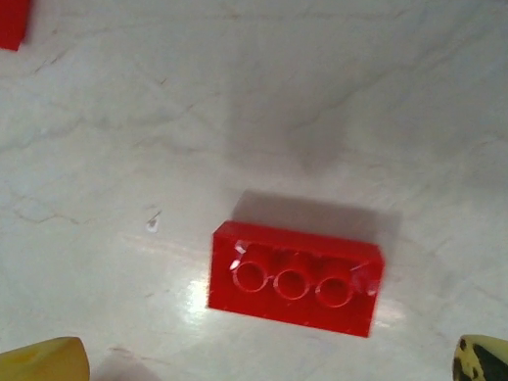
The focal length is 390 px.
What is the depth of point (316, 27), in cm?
14.1
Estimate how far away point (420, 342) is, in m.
0.165
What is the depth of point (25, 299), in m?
0.193
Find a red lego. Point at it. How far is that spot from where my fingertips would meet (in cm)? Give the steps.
Where the fingertips would meet: pixel (269, 357), depth ~ 9.3 cm
Red lego: pixel (280, 274), depth ~ 14.3 cm
Ahead = object depth - fingertip depth = 14.3 - 9.3 = 5.0 cm
Right of the fingertips ~ 0.5 cm
Down from the fingertips ~ -1.2 cm
Distance = sqrt(ahead**2 + right**2 + down**2) = sqrt(5.0**2 + 0.5**2 + (-1.2)**2) = 5.2 cm
